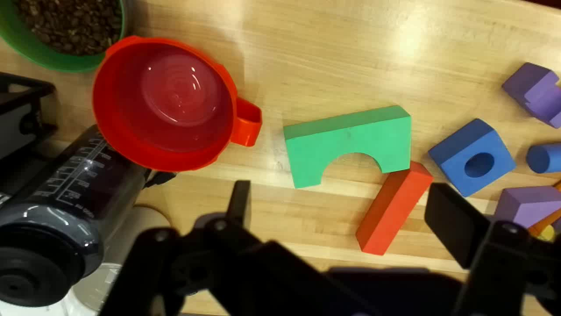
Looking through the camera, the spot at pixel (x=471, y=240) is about 12.5 cm away.
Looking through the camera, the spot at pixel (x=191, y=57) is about 35.6 cm away.
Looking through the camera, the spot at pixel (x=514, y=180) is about 47.8 cm away.
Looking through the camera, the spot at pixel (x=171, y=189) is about 45.7 cm away.
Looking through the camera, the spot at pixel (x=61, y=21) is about 33.2 cm away.
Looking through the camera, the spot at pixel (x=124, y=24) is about 30.7 cm away.
